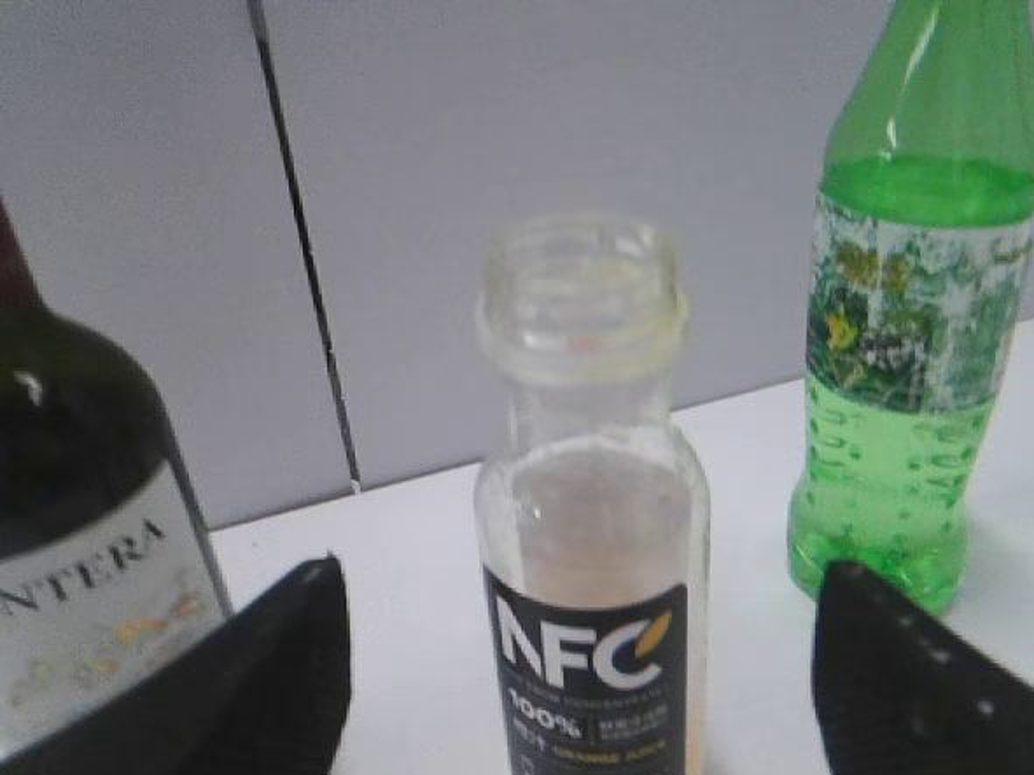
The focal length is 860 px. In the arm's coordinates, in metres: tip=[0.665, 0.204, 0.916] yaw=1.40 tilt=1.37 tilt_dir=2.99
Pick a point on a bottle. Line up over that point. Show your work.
Bottle: pixel (592, 578)
Spot straight below the gripper: below the picture
Offset right in the picture: about 0.000 m
Offset up in the picture: about 0.043 m
Picture right, in the arm's axes = (cos(yaw), sin(yaw)) = (cos(1.40), sin(1.40)) = (0.170, 0.985)
Picture up, in the arm's axes = (-sin(yaw), cos(yaw)) = (-0.985, 0.170)
Move = offset right * picture right + offset up * picture up = 0.000 * (0.170, 0.985) + 0.043 * (-0.985, 0.170) = (-0.042, 0.007) m
Target = tip + move = (0.665, 0.204) + (-0.042, 0.007) = (0.623, 0.211) m
Length of the move = sqrt((-0.042)^2 + 0.007^2) = 0.043 m
Lined up already (within 0.02 m)? 0.043 >= 0.02, so no
